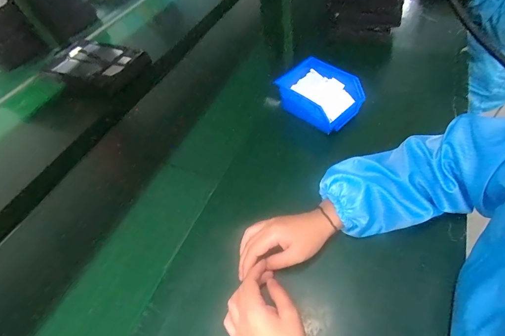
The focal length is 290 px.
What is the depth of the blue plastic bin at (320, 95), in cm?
59.1
